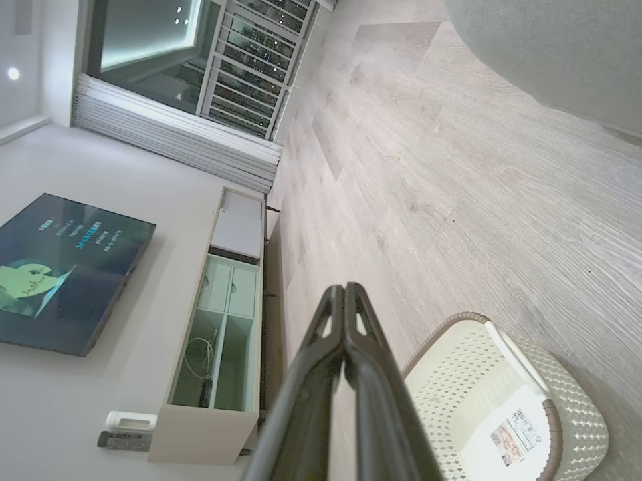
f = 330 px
<question>Would you say the low TV cabinet near (x=221, y=321) sits under 400 cm away from the camera? Return a boolean.</question>
<answer>true</answer>
<question>the wall screen near (x=35, y=274) vs the spot at (x=476, y=357), which is further away</question>
<answer>wall screen near (x=35, y=274)</answer>
<question>Is the spot at (x=439, y=225) more distant from the camera than 40 cm? Return a boolean.</question>
<answer>true</answer>
